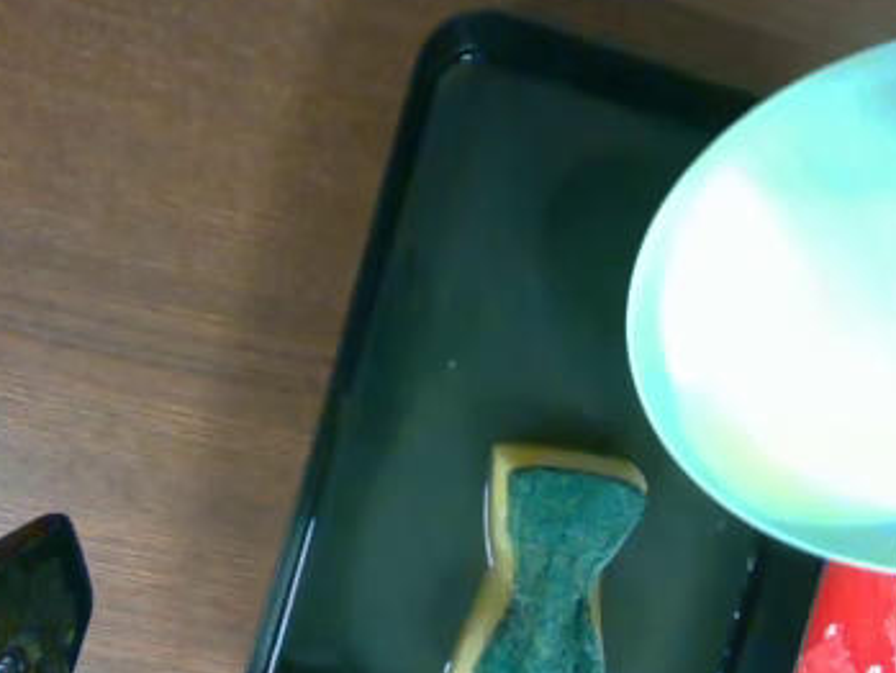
Operator: How far is the sponge from the end of the gripper fingers? In m, please. A rough figure will do. Reply in plain English.
Robot: The Euclidean distance from the gripper fingertips to the sponge is 0.20 meters.
